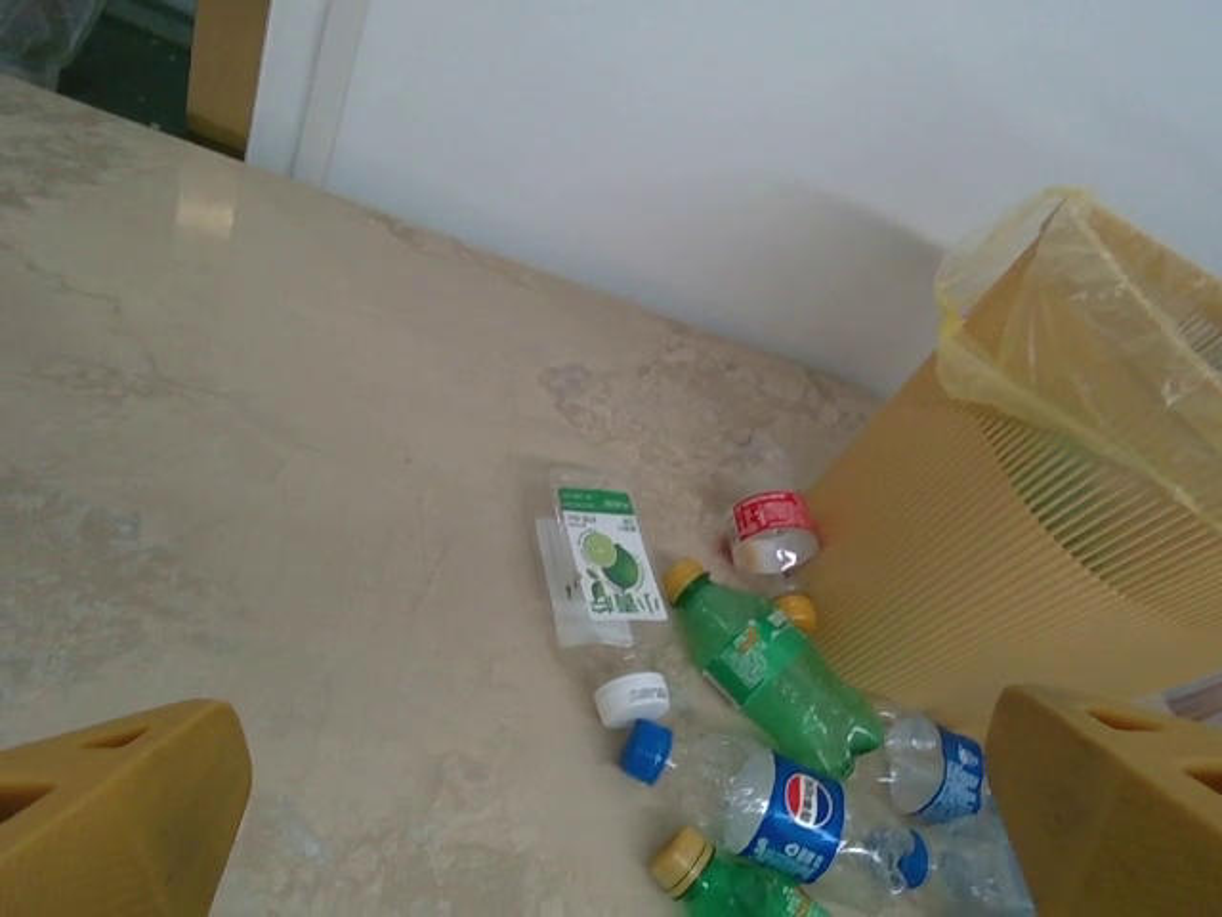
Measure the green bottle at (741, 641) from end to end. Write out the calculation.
Actual span: about 15.3 cm
Endpoints: (671, 569), (852, 755)
Apparent span = sqrt((852 - 671)^2 + (755 - 569)^2) = 260 px
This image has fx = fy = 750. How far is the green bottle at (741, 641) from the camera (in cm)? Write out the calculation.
Depth = focal length * actual span / apparent span = 750 * 15.3 / 260 = 44.1 cm
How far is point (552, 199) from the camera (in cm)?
66.1
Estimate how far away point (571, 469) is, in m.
0.541
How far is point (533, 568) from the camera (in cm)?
46.8
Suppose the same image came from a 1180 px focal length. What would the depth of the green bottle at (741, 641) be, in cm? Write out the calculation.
Depth = focal length * actual span / apparent span = 1180 * 15.3 / 260 = 69.4 cm
